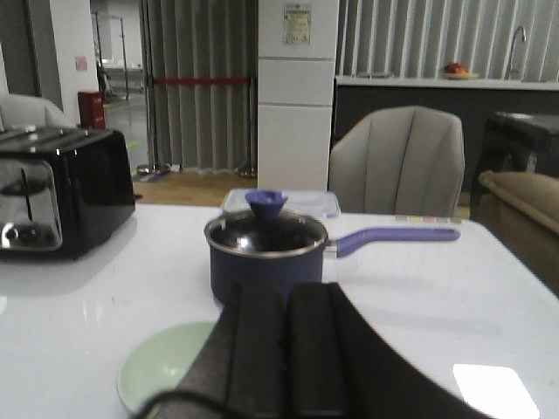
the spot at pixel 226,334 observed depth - 0.090 metres
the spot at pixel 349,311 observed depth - 0.100 metres
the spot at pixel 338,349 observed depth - 0.089 metres
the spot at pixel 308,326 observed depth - 0.097 metres
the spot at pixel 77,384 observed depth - 0.441 metres
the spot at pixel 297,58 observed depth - 3.250 metres
